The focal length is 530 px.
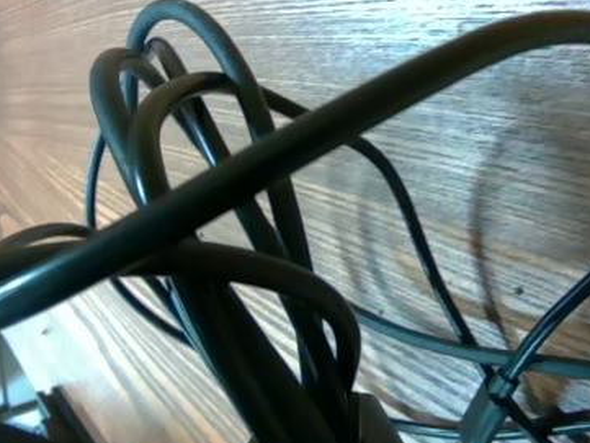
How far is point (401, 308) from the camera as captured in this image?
0.514 feet

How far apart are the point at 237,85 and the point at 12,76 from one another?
48.8cm

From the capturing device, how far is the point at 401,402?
162mm

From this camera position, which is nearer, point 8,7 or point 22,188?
point 8,7

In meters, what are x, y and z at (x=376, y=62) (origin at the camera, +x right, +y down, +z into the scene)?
(0.024, -0.046, 0.151)

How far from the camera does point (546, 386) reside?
12.2 cm

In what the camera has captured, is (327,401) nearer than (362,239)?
Yes

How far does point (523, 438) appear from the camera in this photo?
127mm

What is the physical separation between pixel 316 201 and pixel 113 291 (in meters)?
0.226

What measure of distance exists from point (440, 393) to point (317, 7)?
0.405 ft

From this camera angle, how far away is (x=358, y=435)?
0.253 feet

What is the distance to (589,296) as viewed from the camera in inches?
4.40

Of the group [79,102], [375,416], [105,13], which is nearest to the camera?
[375,416]

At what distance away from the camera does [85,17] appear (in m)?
0.330

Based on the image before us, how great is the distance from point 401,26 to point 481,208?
0.054 m

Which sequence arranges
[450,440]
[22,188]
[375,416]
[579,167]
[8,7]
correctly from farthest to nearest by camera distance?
[22,188], [8,7], [450,440], [579,167], [375,416]

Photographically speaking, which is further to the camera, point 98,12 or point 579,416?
point 98,12

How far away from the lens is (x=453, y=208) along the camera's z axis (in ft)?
0.449

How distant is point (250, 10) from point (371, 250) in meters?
0.101

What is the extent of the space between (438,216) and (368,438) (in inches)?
3.16

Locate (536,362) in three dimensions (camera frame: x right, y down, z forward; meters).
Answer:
(0.057, 0.033, 0.120)

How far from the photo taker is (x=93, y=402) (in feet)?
1.439

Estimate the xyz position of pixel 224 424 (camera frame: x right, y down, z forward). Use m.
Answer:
(-0.034, 0.098, 0.259)
